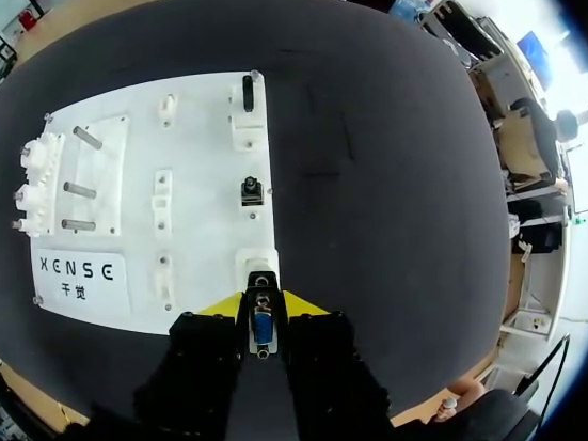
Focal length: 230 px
Depth estimate for the small multi-pin plug at (x=261, y=324), please. (Unit: cm)
Answer: Roughly 9.7 cm.
Tell me how far into the scene the white socket block at (x=255, y=263) sits, measured from the camera. (Unit: cm)
Answer: Roughly 15.0 cm.
Straight-line distance, the point at (x=147, y=75) to the point at (x=197, y=271) in cm?
Answer: Roughly 22.5 cm.
Depth of the board at (x=210, y=168) from the viewer in cm?
Answer: Roughly 17.9 cm.
Estimate the distance between the camera and the point at (x=122, y=232). (Unit: cm)
Answer: Roughly 15.8 cm.
what is distance of the point at (x=249, y=201) to the camera
(Unit: cm)
Answer: Roughly 16.6 cm.
